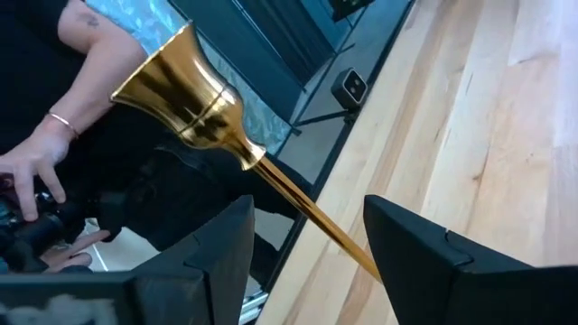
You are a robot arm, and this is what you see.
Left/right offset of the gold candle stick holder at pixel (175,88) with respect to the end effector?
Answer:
left: 1.6 inches
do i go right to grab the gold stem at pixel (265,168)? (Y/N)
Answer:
N
